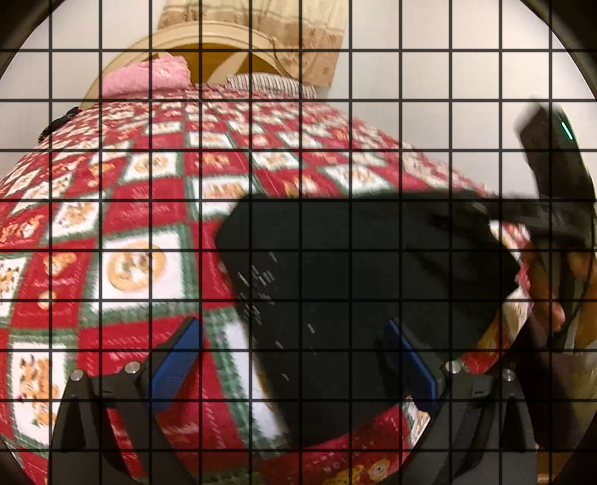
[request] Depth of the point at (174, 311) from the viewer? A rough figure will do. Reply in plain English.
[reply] The point at (174, 311) is at a depth of 13 centimeters.
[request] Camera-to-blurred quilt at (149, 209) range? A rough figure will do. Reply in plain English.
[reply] Relative to the camera, the blurred quilt at (149, 209) sits at a depth of 20 centimeters.
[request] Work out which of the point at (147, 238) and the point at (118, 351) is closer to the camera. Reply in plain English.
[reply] For the point at (147, 238) versus the point at (118, 351), closer to the camera is the point at (118, 351).
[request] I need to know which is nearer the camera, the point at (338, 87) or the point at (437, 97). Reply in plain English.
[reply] Measured from the camera, the closer of the point at (338, 87) and the point at (437, 97) is the point at (437, 97).
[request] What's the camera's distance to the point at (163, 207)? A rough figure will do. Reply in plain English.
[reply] By my estimate, the point at (163, 207) is 21 centimeters from the camera.
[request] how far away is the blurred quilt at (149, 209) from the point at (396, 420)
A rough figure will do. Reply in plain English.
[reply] Straight-line distance, the point at (396, 420) to the blurred quilt at (149, 209): 28 centimeters.
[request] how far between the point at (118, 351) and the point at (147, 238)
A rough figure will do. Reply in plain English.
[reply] The vector from the point at (118, 351) to the point at (147, 238) has a length of 10 centimeters.
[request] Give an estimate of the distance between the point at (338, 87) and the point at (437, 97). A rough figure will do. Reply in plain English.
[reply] The direct distance between the point at (338, 87) and the point at (437, 97) works out to 91 centimeters.
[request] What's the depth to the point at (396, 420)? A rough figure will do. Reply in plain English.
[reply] Looking through the camera, the point at (396, 420) is about 11 centimeters away.
